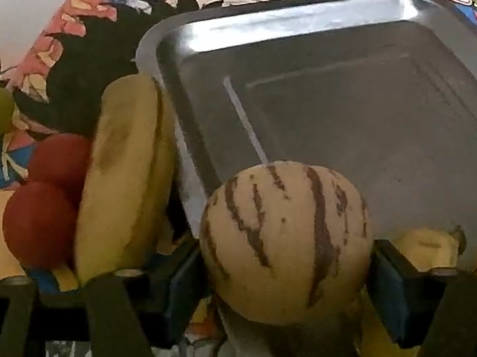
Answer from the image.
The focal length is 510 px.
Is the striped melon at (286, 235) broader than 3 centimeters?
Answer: yes
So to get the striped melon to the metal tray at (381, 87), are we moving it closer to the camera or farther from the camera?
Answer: farther
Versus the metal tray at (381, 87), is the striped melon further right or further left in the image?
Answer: left
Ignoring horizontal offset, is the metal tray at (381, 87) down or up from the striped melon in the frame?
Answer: up
